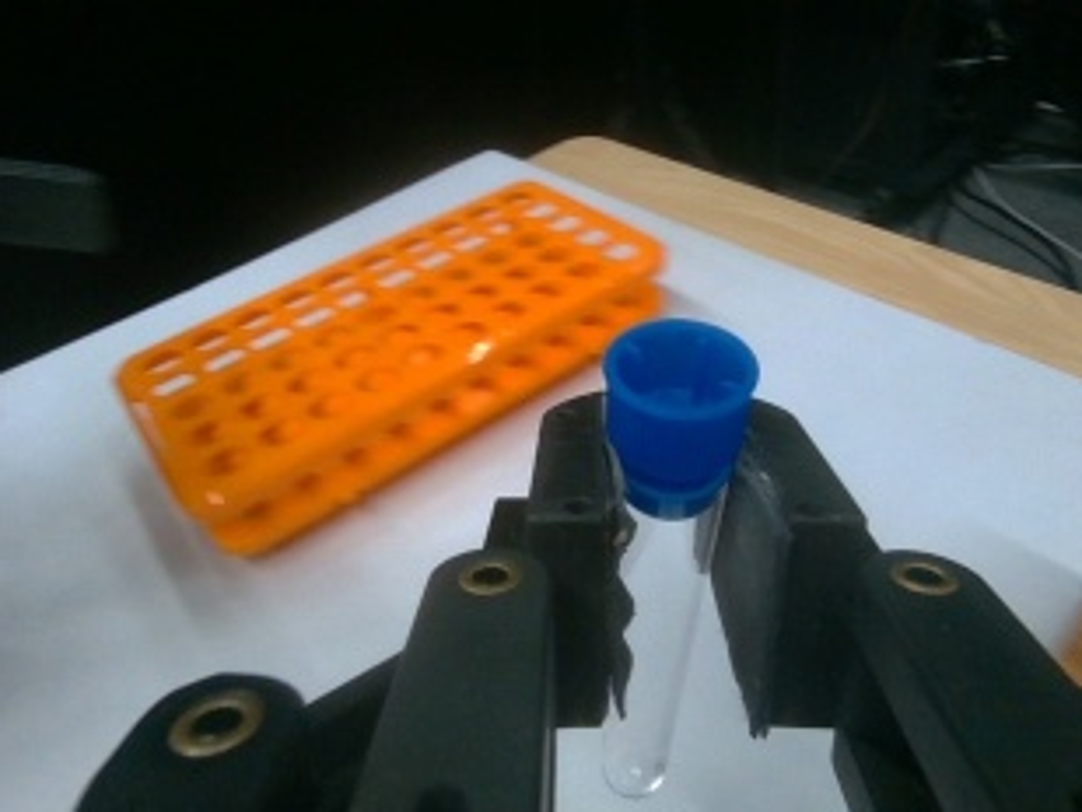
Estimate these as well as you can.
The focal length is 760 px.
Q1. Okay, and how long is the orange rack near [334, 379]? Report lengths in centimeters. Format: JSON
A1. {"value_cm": 23.9}

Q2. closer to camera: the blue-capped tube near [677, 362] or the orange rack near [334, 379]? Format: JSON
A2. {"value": "blue-capped tube"}

